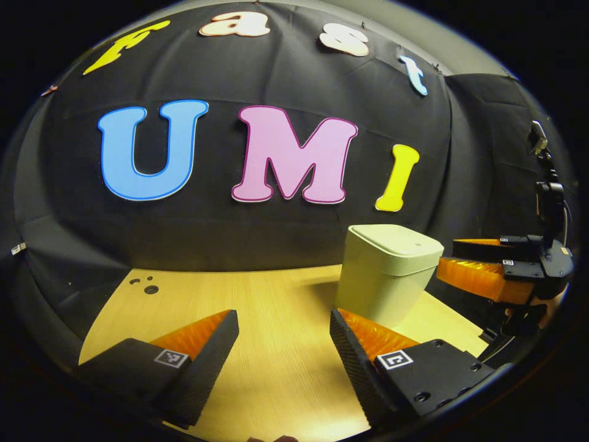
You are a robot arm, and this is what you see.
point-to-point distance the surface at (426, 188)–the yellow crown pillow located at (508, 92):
Yellow crown pillow not found.
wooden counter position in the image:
(268, 344)
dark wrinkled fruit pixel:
Not visible.
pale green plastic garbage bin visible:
Yes.
